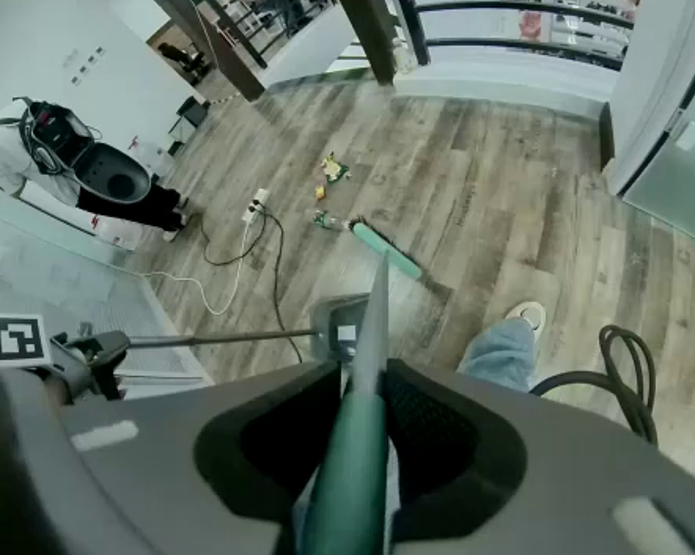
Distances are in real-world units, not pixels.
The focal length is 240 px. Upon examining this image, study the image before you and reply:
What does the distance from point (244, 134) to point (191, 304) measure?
1.405 m

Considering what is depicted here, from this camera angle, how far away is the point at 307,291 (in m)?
1.011

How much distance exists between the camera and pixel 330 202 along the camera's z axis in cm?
107.9

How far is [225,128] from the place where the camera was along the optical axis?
1.965 metres

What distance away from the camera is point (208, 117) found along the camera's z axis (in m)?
2.397

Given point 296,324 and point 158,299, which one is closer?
point 296,324

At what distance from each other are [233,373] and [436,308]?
3.223 ft

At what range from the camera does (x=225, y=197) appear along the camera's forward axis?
152.9 cm

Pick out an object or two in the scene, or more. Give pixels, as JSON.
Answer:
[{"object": "green broom handle", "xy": [364, 367]}]

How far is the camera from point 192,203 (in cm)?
176.6

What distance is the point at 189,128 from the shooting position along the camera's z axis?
7.875 feet

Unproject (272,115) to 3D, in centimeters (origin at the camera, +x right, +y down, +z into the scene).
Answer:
(-61.5, -126.2, 159.9)

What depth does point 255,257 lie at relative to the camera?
121.2 centimetres

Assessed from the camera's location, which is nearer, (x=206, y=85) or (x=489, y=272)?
(x=489, y=272)

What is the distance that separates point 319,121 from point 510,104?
1.083 m

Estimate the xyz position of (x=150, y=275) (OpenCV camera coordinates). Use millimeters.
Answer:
(-1749, 28, 1810)

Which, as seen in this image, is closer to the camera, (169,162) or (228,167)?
(228,167)

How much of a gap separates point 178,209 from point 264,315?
1419 millimetres
